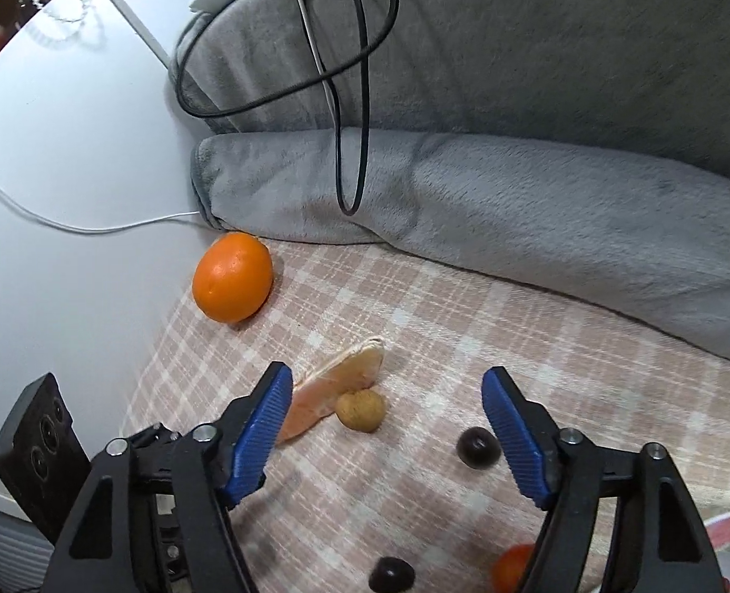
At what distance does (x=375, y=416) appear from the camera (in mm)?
164

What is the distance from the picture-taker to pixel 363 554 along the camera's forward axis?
14.0 cm

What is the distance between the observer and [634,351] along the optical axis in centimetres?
12.7

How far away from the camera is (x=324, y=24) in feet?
0.452

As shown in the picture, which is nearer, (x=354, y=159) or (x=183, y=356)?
(x=354, y=159)

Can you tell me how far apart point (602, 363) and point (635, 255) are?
60 mm

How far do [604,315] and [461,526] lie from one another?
0.137 m

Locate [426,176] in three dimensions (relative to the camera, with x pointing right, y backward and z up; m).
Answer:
(0.034, -0.168, 0.066)

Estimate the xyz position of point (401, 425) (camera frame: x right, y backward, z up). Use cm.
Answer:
(1.9, -17.1, -7.2)

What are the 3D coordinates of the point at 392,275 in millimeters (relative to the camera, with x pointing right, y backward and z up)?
(18, -219, 14)

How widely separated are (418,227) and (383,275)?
0.141 ft

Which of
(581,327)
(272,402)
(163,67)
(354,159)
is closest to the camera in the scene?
(272,402)

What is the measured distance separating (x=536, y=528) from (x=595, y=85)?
211 millimetres

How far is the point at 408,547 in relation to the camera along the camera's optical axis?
134mm

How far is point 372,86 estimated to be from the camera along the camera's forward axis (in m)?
0.173

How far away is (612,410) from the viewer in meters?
0.121

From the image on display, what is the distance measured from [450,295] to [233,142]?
26.3 centimetres

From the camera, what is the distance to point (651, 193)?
97 millimetres

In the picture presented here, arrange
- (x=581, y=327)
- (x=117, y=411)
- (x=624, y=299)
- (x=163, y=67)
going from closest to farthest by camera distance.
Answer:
(x=624, y=299) → (x=581, y=327) → (x=163, y=67) → (x=117, y=411)

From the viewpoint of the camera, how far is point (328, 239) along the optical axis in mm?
255

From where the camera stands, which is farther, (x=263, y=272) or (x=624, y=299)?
(x=263, y=272)

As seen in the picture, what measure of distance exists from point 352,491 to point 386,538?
3.5cm

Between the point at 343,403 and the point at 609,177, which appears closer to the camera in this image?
the point at 609,177
